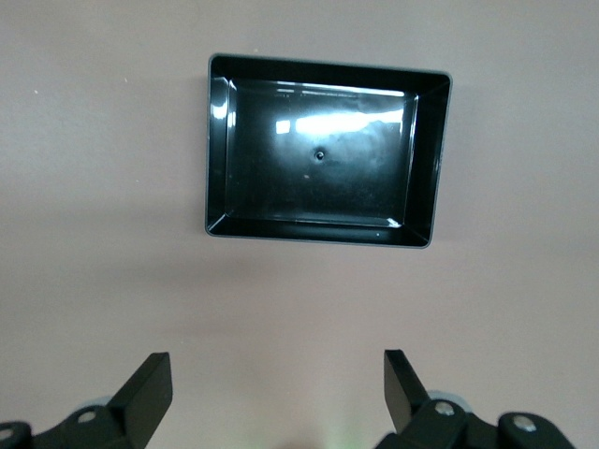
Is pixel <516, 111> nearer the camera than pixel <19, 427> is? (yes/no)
no
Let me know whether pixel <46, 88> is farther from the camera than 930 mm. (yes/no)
no
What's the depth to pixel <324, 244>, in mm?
From the viewpoint of this photo, pixel <324, 244> is 607 mm away.
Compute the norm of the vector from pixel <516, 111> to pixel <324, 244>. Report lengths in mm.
Measured in 3D, the distance from pixel <516, 111> to pixel <324, 244> is 374 mm.
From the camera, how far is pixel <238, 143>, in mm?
The distance from the camera to pixel <238, 143> is 575 mm.
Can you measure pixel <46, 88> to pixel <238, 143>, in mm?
The 3D distance between pixel <46, 88> and pixel <238, 143> comes to 303 mm.
